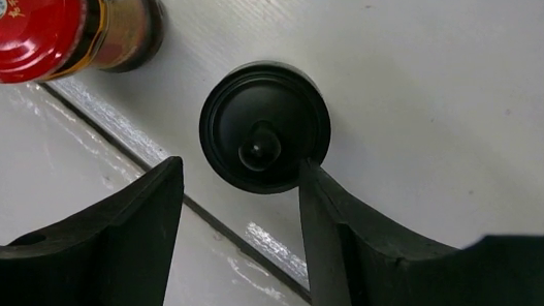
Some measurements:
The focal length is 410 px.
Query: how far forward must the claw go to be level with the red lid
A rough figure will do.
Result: Estimated 2 inches.
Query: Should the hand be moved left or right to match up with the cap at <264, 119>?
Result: Easy: right.
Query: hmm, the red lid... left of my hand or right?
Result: From what I can see, left.
